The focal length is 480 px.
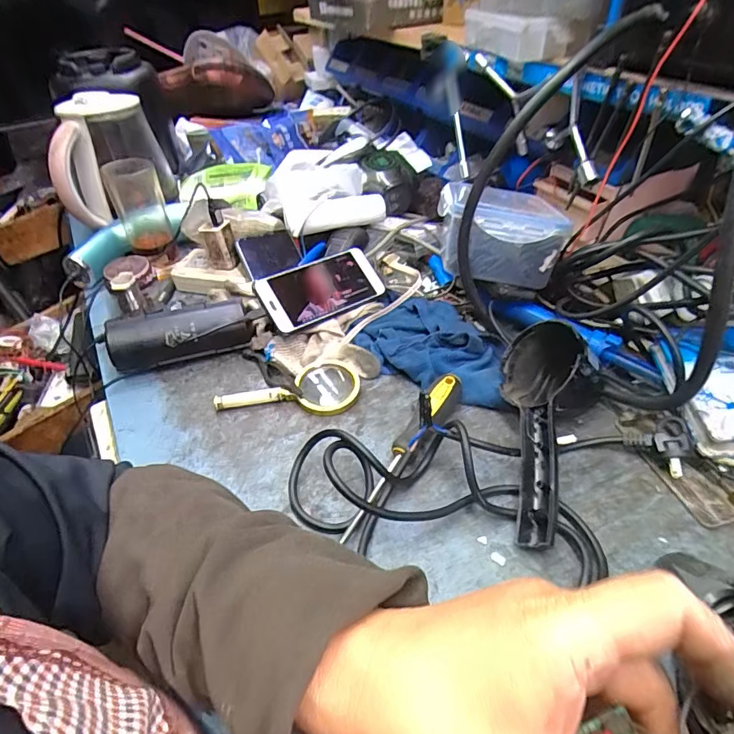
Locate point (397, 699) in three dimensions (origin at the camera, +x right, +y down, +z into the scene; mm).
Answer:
(11, 119, 170)

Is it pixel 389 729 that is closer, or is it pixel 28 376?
pixel 389 729

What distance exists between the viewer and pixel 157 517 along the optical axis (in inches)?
10.87

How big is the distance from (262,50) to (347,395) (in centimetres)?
74.3

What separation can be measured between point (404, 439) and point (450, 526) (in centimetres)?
8.4

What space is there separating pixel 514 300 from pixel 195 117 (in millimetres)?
772

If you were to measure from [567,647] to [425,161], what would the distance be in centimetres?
86.3

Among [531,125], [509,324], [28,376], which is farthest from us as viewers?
[28,376]

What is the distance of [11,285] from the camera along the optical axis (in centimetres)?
159.1

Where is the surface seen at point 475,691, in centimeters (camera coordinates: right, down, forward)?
(3.7, 11.0, 16.2)

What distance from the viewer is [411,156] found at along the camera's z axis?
86.8 centimetres

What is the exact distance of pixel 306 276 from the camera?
0.58 m

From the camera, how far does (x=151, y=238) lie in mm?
693

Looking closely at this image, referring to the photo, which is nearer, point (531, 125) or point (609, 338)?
point (609, 338)

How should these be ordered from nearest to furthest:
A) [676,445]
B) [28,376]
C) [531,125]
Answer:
[676,445]
[531,125]
[28,376]

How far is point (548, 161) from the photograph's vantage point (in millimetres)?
635

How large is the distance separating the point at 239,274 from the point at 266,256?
4.7 cm

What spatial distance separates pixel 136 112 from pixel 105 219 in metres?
0.17

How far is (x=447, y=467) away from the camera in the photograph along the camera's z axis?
1.439 ft

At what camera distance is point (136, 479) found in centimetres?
30.3

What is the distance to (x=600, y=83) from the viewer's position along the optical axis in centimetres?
46.2

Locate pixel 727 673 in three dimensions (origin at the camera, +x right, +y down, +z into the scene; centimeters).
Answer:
(12.4, 10.6, 16.4)

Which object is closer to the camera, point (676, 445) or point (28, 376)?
point (676, 445)
